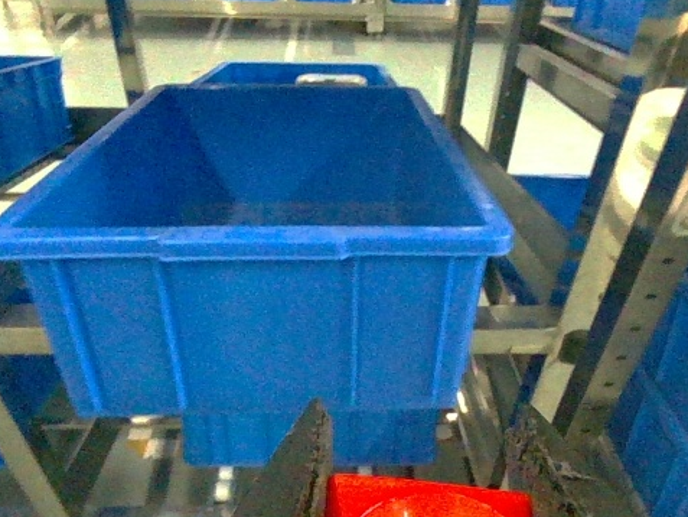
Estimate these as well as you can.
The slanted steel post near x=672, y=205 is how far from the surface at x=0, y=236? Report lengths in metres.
0.566 metres
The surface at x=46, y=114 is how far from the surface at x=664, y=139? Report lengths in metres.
1.077 metres
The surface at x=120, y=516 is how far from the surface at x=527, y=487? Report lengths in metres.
0.940 metres
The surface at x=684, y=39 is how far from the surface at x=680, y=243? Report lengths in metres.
0.221 metres
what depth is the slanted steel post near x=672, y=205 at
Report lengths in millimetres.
544 millimetres
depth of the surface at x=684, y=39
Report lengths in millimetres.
433 millimetres
